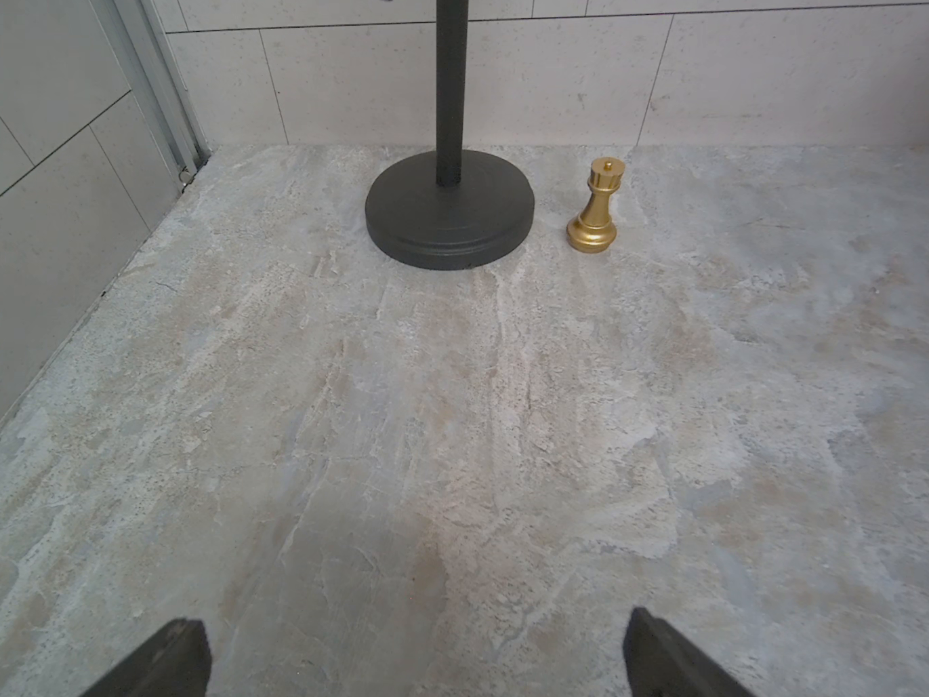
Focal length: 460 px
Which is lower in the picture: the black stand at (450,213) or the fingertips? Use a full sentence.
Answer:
The fingertips are lower in the picture.
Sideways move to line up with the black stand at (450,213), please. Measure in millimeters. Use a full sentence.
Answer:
The left/right gap between the gripper fingers and the black stand at (450,213) measures 18 millimeters to the right.
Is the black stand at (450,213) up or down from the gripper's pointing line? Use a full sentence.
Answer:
For pointing at the black stand at (450,213), the required vertical shift in the gripper's frame is up.
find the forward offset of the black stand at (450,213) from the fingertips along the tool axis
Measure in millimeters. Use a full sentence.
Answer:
The forward distance from the fingertips along the tool axis to the black stand at (450,213) is 226 millimeters.
